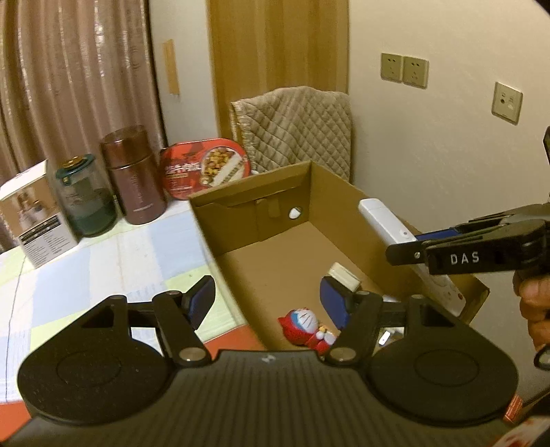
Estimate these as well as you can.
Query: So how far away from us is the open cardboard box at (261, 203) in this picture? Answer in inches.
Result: approx. 16.1 inches
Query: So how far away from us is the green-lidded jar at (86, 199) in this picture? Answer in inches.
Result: approx. 17.1 inches
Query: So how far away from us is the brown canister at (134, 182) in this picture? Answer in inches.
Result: approx. 18.2 inches
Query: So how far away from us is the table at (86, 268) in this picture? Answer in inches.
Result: approx. 15.9 inches
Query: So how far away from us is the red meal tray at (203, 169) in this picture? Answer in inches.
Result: approx. 21.6 inches
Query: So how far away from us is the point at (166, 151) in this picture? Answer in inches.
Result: approx. 20.9 inches
